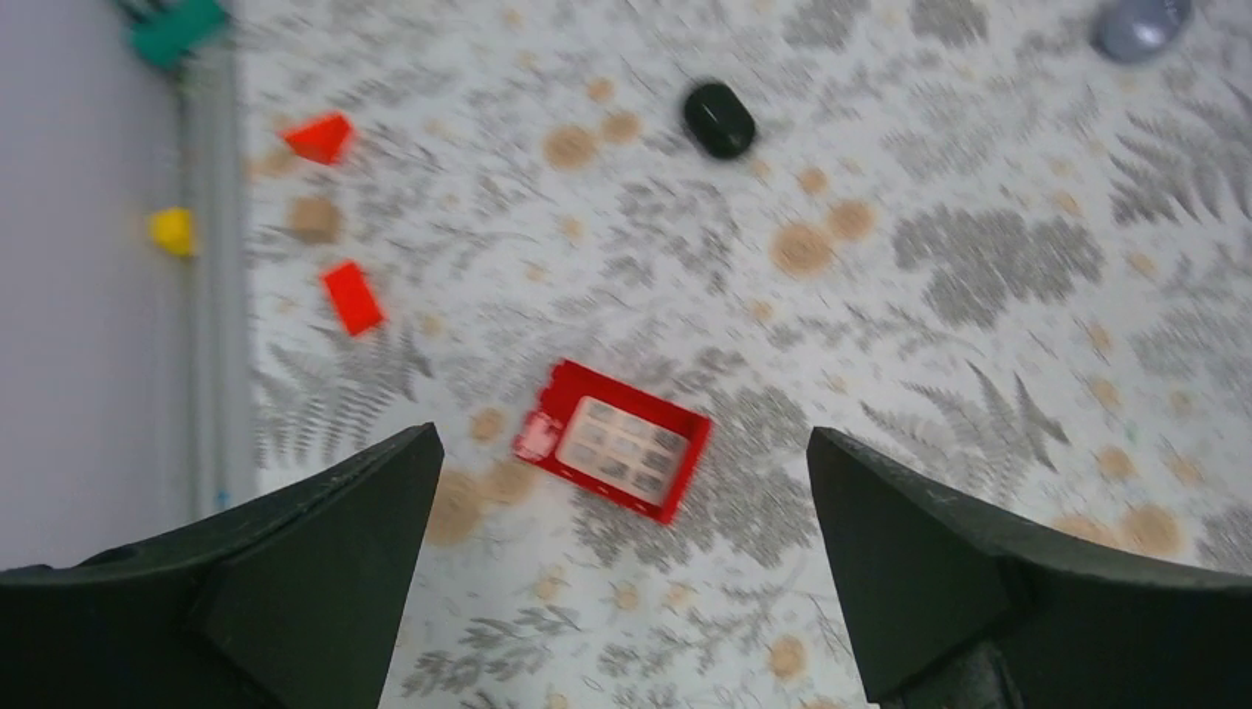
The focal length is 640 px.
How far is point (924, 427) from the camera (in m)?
0.379
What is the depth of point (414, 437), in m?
0.135
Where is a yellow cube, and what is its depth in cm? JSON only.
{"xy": [172, 229], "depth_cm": 49.2}
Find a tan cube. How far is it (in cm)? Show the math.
Location: (315, 217)
Edges: (288, 220), (340, 220)
Size in the image = 340 - 288 = 52 px
Real size: about 3.6 cm
Depth = focal length * real size / size in the image = 640 * 3.6 / 52 = 44.3 cm
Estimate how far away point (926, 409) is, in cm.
38.3
